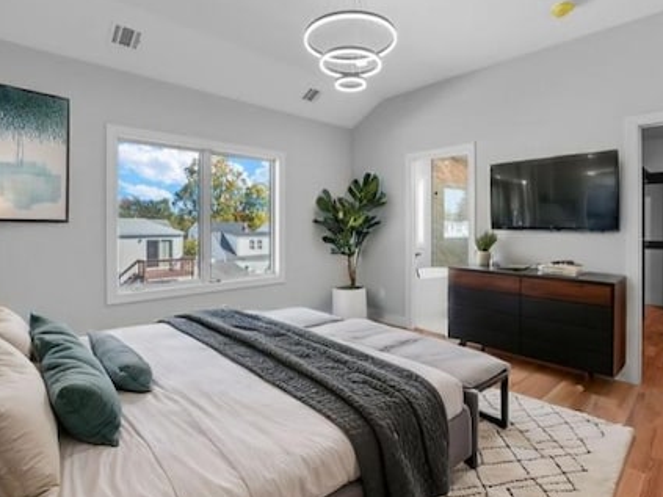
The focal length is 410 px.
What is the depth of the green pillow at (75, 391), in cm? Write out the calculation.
Endpoints: (64, 337), (103, 446)
True size ~ 40.0 cm
Apparent size = sqrt((103 - 64)**2 + (446 - 337)**2) = 116 px
Distance = focal length * true size / apparent size = 410 * 40.0 / 116 = 141.4 cm
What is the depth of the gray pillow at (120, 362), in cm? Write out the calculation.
Endpoints: (101, 331), (142, 393)
True size ~ 33.3 cm
Apparent size = sqrt((142 - 101)**2 + (393 - 331)**2) = 74 px
Distance = focal length * true size / apparent size = 410 * 33.3 / 74 = 184.5 cm
